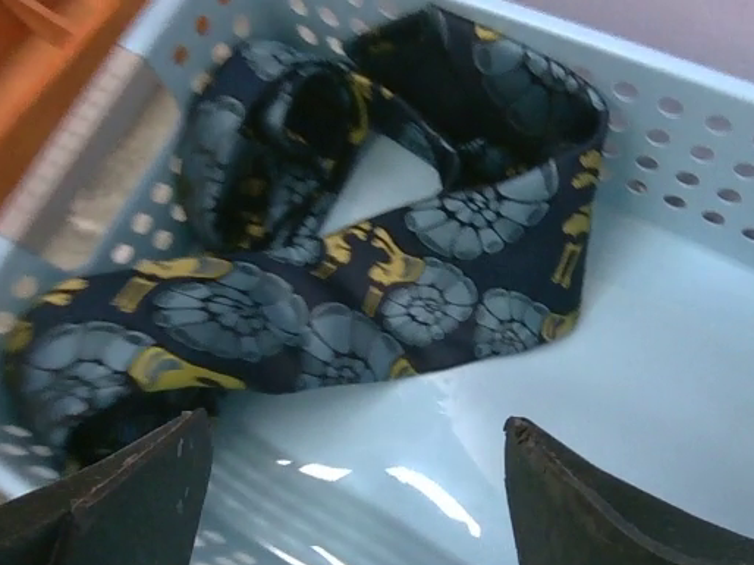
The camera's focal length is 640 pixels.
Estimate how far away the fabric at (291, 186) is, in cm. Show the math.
Real size: about 13.4 cm
Edges: (255, 42), (342, 383)
Size in pixels = sqrt((342 - 255)^2 + (383 - 42)^2) = 352 px
Distance from the camera = focal length * real size / size in pixels = 640 * 13.4 / 352 = 24.4 cm
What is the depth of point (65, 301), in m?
0.21
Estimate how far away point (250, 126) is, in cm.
23.7
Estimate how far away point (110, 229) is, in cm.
25.1
